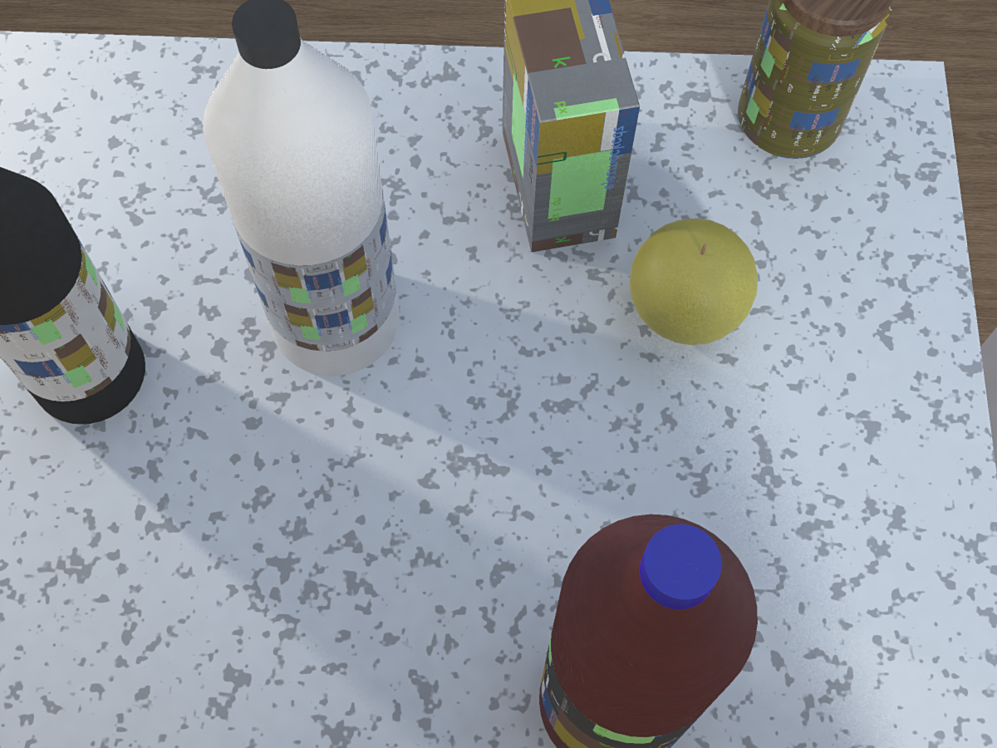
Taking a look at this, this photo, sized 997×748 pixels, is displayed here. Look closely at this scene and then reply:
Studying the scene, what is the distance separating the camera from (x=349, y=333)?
0.819m

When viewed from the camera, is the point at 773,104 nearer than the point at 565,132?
No

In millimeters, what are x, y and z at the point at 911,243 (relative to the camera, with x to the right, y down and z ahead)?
(292, -92, 916)

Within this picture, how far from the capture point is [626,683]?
0.550 m

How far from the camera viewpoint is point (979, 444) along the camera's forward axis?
0.856 metres

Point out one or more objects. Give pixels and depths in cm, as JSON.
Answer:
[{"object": "bottle", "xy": [645, 634], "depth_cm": 52.9}]

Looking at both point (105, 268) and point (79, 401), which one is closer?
point (79, 401)

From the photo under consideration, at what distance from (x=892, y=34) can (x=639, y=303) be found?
150.0 centimetres

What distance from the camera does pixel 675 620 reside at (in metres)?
0.520

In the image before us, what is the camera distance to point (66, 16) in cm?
214.0

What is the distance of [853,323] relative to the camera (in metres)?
0.890

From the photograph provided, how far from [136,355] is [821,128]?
492mm

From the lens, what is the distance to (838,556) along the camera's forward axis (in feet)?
2.704

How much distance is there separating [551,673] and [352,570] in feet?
0.657

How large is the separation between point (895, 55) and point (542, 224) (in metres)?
1.454

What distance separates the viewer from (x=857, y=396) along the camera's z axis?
868mm

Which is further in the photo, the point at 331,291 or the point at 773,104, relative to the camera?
the point at 773,104

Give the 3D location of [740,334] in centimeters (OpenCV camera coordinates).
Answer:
(16.5, -2.7, 88.6)
